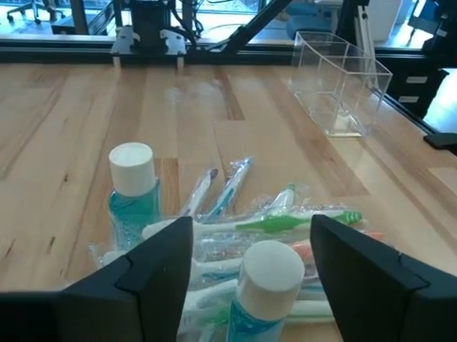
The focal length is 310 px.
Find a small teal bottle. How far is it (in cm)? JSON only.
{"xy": [135, 195], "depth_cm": 16.9}
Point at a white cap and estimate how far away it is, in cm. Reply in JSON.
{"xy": [131, 156], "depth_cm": 16.2}
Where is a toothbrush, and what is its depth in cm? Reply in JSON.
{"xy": [294, 221], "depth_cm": 22.0}
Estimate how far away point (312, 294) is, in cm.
18.6
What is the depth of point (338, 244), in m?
0.09
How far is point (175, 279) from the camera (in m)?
0.08
